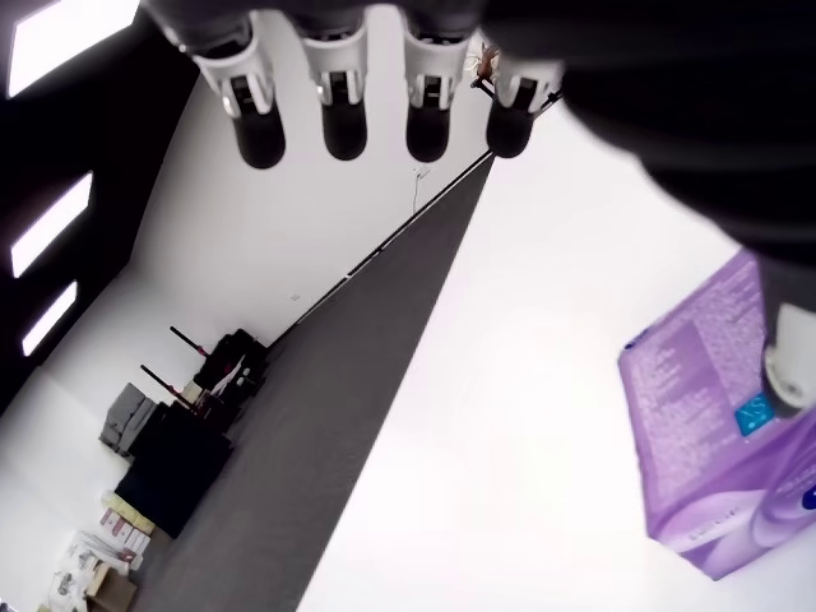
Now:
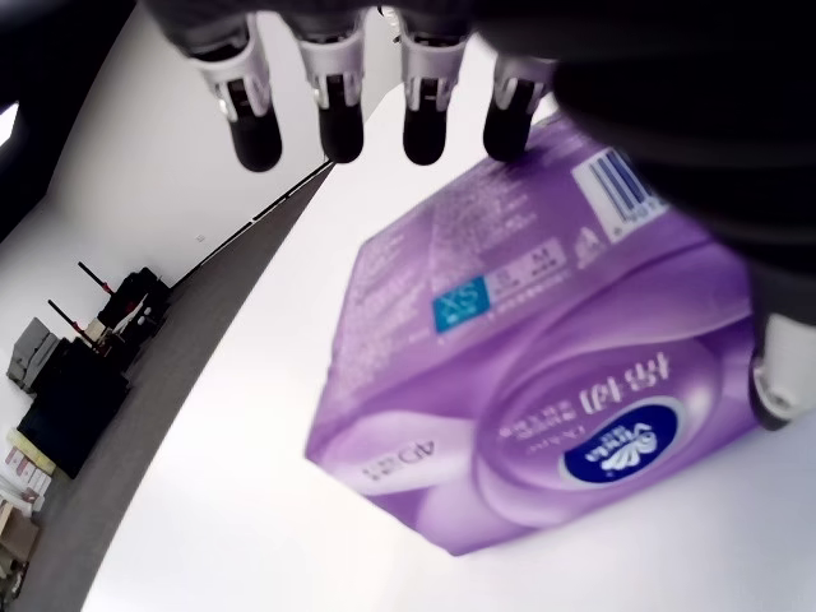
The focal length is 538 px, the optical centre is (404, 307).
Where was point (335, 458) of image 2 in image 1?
[672, 532]
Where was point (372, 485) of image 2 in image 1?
[690, 544]
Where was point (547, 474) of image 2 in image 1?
[791, 510]
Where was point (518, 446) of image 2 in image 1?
[782, 497]
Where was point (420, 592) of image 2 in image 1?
out of view
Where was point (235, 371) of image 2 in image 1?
[422, 447]
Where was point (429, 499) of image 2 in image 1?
[718, 544]
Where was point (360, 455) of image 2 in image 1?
[690, 527]
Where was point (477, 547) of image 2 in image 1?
[733, 570]
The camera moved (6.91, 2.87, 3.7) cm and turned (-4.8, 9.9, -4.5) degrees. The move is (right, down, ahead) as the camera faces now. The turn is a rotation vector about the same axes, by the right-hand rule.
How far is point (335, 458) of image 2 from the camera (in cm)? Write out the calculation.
In image 1: (672, 532)
Lens distortion: too large to triangulate
Estimated depth ≈ 11.7 cm
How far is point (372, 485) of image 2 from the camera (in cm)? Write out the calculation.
In image 1: (690, 544)
Lens distortion: too large to triangulate
Estimated depth ≈ 12.0 cm
